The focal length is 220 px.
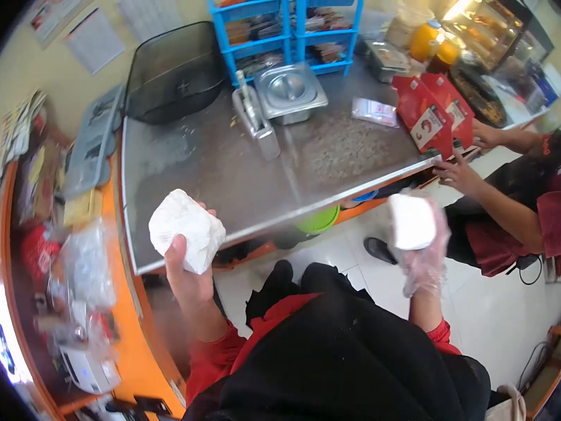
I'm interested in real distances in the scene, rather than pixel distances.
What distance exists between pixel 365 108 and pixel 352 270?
38.50 inches

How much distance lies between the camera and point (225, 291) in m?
1.221

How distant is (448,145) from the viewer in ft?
1.385

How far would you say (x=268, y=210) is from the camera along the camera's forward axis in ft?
1.780

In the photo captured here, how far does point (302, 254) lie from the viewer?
1.273m

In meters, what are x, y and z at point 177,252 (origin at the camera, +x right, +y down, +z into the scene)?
(-0.099, 0.040, 0.189)

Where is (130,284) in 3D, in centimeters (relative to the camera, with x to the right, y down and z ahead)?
(-47.3, 22.9, 53.2)

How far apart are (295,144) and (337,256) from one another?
2.821ft

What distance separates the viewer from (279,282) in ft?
3.467

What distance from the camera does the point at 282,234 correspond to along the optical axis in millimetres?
1143

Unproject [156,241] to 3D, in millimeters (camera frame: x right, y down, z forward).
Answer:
(-128, 32, 195)

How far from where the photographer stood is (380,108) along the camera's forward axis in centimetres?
56.8

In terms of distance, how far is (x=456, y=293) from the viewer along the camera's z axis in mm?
1030

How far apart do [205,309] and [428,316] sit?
0.341m

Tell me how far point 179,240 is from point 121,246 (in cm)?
57.9

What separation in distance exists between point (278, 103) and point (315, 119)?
14.0cm

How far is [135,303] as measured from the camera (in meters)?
0.520
